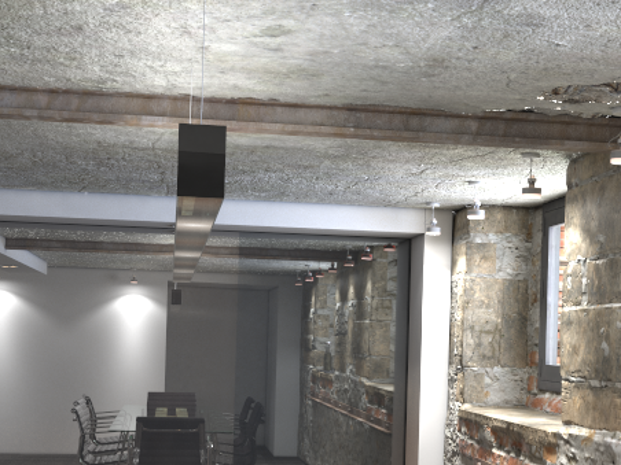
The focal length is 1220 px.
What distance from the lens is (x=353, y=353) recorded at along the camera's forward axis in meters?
7.02

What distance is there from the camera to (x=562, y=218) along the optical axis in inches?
235

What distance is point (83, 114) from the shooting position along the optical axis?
377 cm

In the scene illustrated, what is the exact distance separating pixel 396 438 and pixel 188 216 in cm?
502

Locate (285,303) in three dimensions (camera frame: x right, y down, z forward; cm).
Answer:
(-14, 41, 700)

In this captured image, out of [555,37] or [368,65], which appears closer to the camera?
[555,37]

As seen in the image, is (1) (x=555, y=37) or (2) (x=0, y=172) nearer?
(1) (x=555, y=37)

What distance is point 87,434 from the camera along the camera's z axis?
6843 millimetres

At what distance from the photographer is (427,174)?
5387 mm

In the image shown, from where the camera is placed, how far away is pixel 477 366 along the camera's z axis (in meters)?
6.39

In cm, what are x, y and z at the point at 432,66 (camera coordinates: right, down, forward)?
(33, -44, 328)

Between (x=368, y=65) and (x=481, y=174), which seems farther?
(x=481, y=174)

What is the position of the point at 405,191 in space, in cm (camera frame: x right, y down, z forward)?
(47, -20, 602)

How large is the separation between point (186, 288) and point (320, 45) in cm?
401

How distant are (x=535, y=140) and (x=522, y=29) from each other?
3.64 ft

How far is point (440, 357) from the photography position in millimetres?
6692

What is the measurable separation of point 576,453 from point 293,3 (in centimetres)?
246

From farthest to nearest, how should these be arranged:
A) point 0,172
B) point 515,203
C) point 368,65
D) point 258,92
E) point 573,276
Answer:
1. point 515,203
2. point 0,172
3. point 573,276
4. point 258,92
5. point 368,65

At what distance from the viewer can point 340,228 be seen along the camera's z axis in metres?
6.69

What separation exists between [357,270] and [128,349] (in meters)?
1.38

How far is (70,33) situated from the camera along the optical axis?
3093mm

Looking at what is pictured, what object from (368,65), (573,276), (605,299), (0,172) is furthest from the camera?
(0,172)

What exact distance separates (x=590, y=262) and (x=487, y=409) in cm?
190
